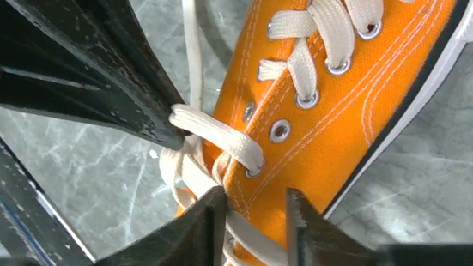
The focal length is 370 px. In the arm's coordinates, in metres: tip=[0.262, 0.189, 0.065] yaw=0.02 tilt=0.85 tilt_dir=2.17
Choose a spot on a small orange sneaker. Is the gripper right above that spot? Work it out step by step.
Small orange sneaker: at (368, 13)
Going straight down, the gripper lands at: (256, 195)
Error right in the picture ~ 0.039 m
Error up in the picture ~ 0.068 m
Picture right, in the arm's axes = (cos(yaw), sin(yaw)) = (cos(0.02), sin(0.02)) = (1.000, 0.020)
Picture up, in the arm's axes = (-sin(yaw), cos(yaw)) = (-0.020, 1.000)
Move = error right * picture right + error up * picture up = 0.039 * (1.000, 0.020) + 0.068 * (-0.020, 1.000) = (0.038, 0.069) m
Target = tip + move = (0.262, 0.189) + (0.038, 0.069) = (0.300, 0.258) m
Length of the move = sqrt(0.038**2 + 0.069**2) = 0.079 m
Lined up (within 0.02 m)? 0.079 >= 0.02, so no
